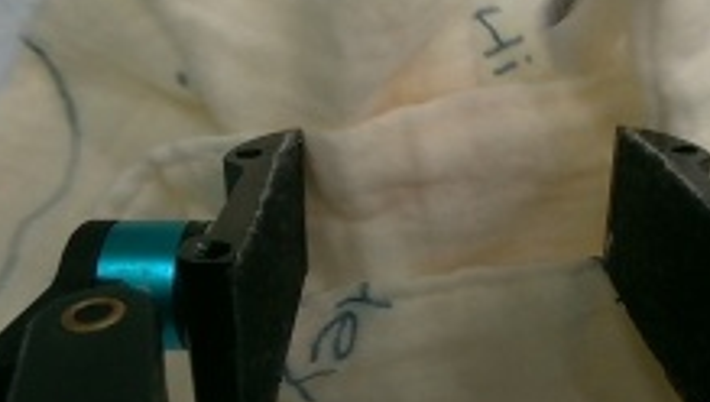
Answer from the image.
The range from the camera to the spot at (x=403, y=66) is 0.159 m.
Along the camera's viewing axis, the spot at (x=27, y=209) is 0.137 m out.
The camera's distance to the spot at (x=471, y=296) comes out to 0.129 m.
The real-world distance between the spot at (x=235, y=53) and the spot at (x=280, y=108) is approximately 0.017 m.
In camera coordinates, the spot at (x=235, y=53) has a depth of 0.161 m.
